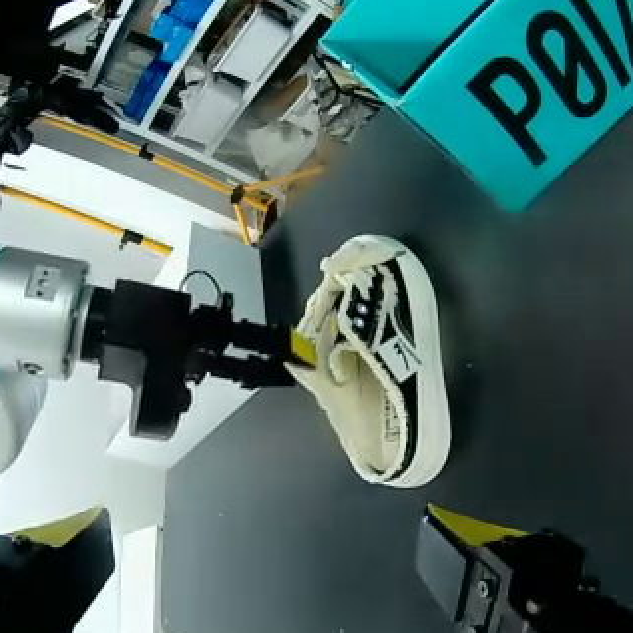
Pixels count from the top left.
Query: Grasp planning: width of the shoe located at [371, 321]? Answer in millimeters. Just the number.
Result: 129
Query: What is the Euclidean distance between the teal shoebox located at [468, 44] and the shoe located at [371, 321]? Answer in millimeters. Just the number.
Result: 228
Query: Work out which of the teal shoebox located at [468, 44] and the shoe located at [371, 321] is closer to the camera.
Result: teal shoebox
